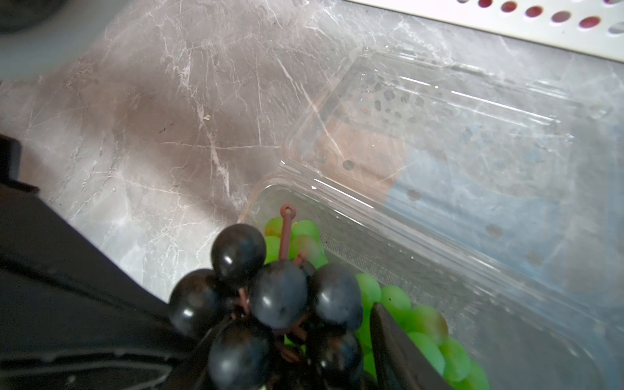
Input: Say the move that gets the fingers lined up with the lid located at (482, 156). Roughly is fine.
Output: The move is 5in to the right and 1in up.
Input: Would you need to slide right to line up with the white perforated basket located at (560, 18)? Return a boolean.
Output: True
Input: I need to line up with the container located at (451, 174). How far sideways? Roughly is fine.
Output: Approximately 4in to the right.
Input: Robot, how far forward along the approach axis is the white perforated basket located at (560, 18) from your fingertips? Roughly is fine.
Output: Still 5in.
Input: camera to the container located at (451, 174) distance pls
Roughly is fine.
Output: Estimated at 6in.
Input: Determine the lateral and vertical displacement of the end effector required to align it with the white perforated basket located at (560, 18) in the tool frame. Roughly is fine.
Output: In the gripper's frame, pointing the fingers straight at the white perforated basket located at (560, 18) calls for a shift of 7in to the right and 5in up.
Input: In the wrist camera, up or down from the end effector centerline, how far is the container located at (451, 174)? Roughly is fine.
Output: Jog 1in up.
